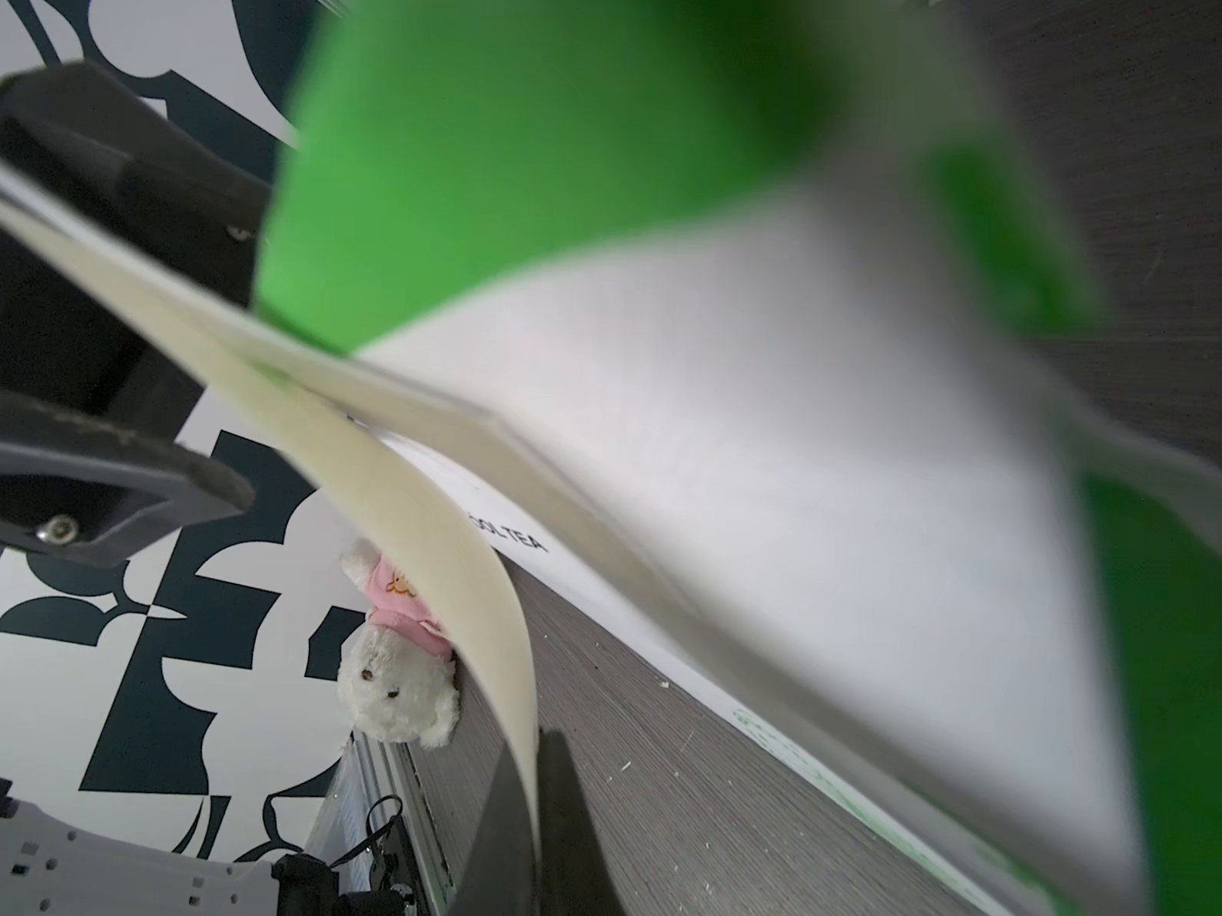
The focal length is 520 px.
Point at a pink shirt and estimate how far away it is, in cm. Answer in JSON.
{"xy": [401, 613], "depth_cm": 53.7}
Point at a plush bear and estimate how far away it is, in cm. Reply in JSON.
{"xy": [396, 677], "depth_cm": 50.8}
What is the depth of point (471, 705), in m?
0.52
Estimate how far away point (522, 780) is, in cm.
7.5
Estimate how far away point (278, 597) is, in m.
0.67
